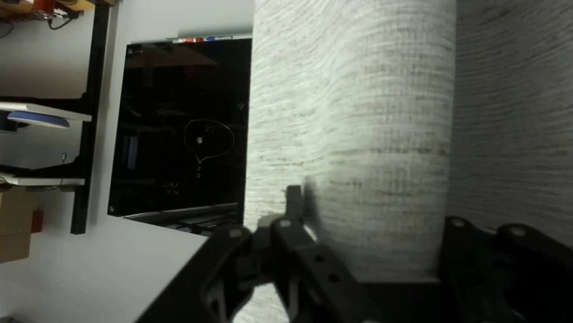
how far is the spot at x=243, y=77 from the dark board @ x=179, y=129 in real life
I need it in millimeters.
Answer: ~432 millimeters
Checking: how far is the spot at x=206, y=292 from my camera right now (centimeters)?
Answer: ~9.0 centimeters
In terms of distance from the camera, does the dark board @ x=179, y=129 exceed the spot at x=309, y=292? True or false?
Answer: true
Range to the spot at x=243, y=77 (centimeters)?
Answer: ~155.4 centimeters
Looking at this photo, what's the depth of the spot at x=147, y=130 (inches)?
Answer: ~69.3 inches
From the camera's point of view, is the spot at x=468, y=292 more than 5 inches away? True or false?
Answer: false
